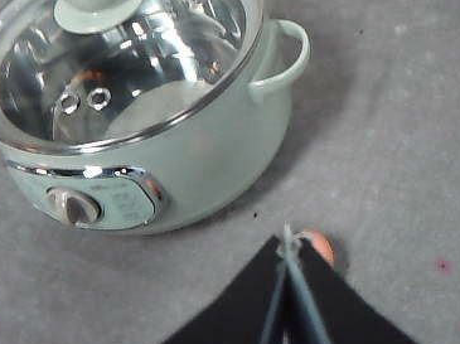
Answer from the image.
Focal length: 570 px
[request] does the gripper need to shift left to line up with the pot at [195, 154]
[reply] Yes
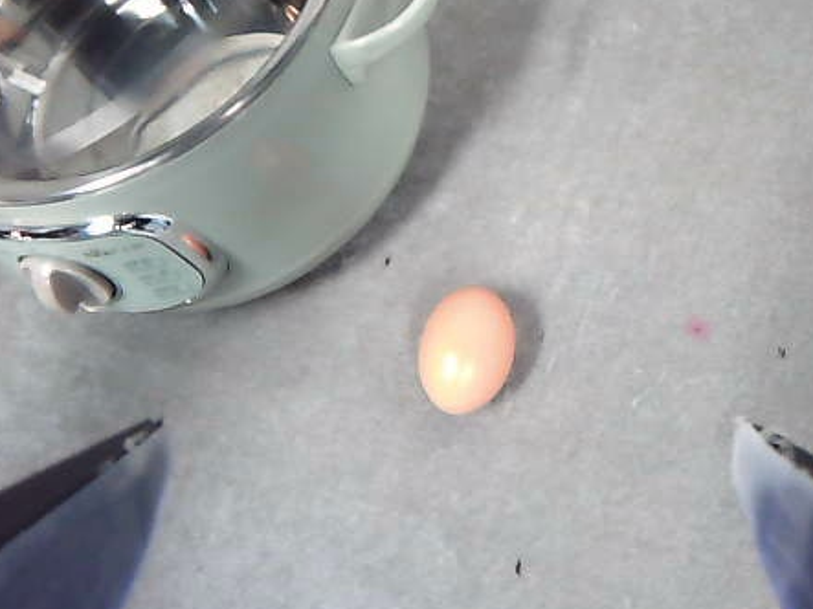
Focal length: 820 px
[request] does the gripper need to shift left to line up with the pot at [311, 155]
[reply] Yes
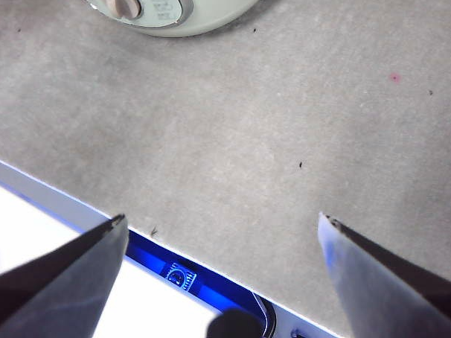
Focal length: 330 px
[request] does the gripper need to shift left to line up with the pot at [210, 11]
[reply] Yes
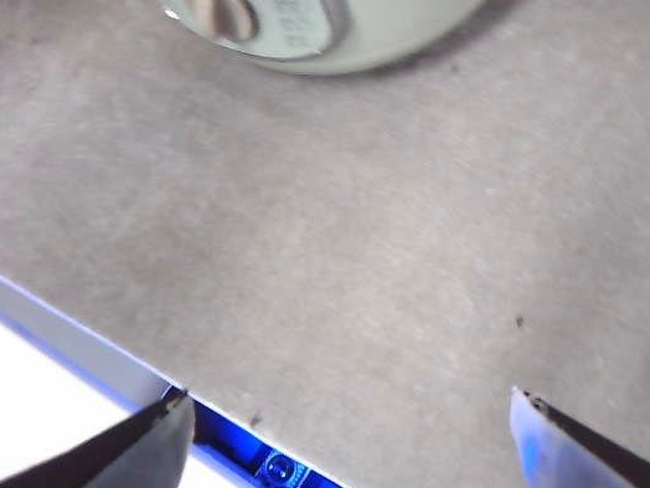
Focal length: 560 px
[request] does the gripper need to shift left to line up with the squat sage-green pot at [330, 30]
[reply] Yes
